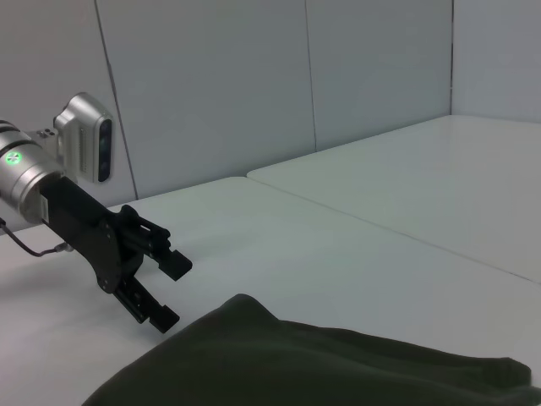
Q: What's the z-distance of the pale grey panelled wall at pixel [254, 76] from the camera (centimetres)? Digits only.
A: 94.9
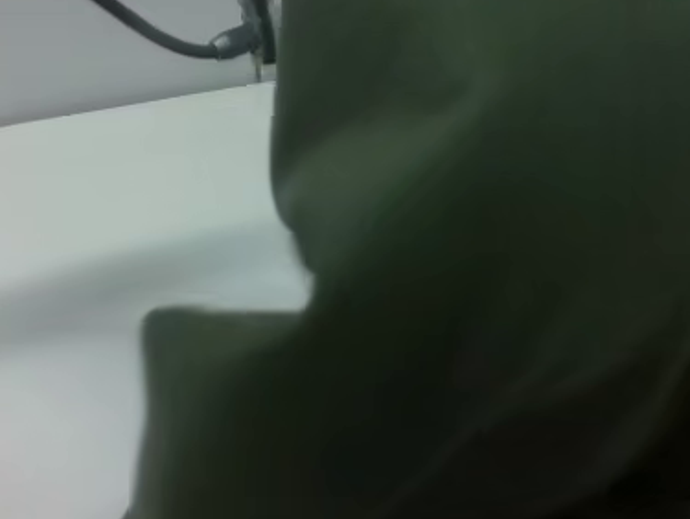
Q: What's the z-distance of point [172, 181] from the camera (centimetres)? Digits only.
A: 64.4
